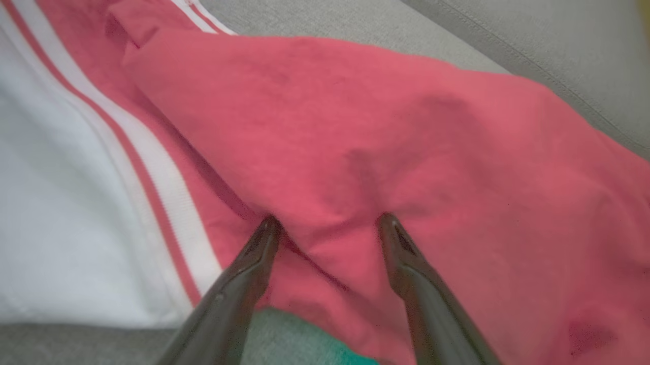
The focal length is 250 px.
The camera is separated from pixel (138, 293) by 3.2in.
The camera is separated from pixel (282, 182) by 3.5in.
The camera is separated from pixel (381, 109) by 3.7in.
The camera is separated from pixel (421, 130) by 3.7in.
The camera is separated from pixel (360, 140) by 3.6in.
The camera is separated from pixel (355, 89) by 3.8in.
